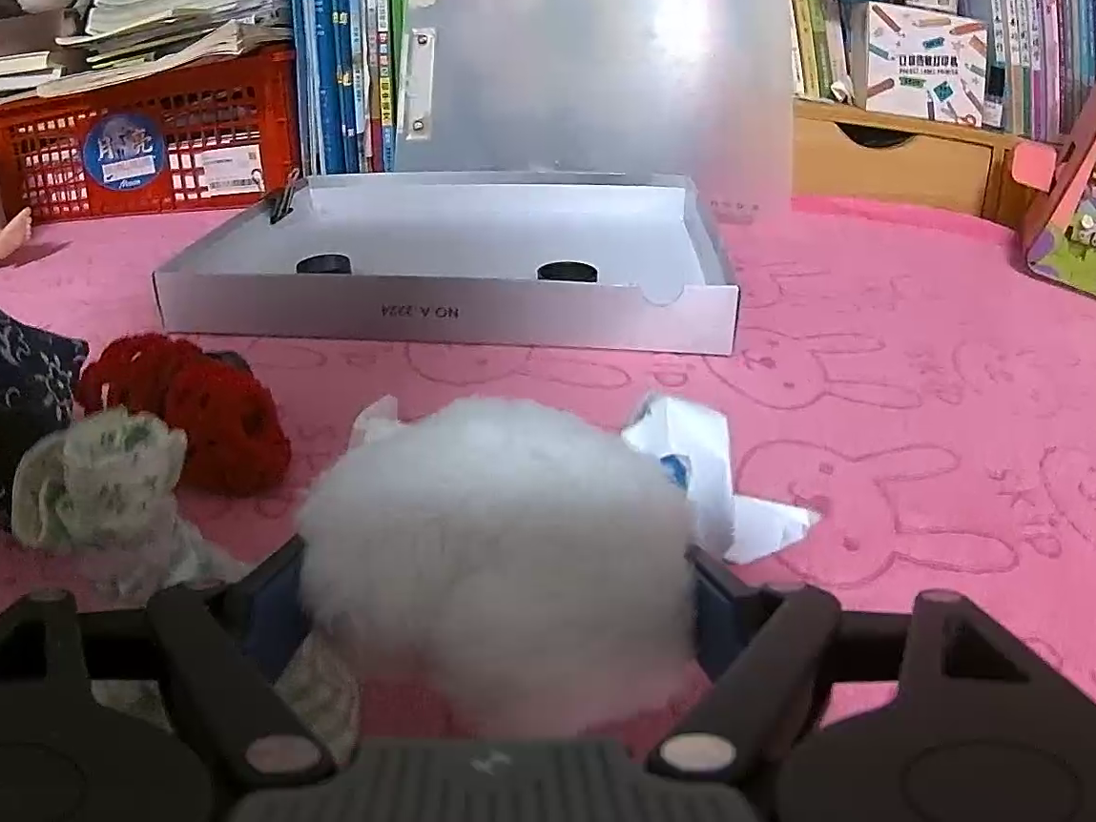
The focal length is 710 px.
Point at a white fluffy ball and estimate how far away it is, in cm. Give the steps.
Position in the image: (502, 536)
Opposite edges: (301, 572), (689, 564)
Size in pixels = sqrt((689 - 301)^2 + (572 - 564)^2) = 388 px
Real size: about 6.7 cm
Depth = focal length * real size / size in pixels = 710 * 6.7 / 388 = 12.3 cm
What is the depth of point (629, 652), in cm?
11.0
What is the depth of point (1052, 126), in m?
0.47
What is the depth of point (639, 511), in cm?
12.0
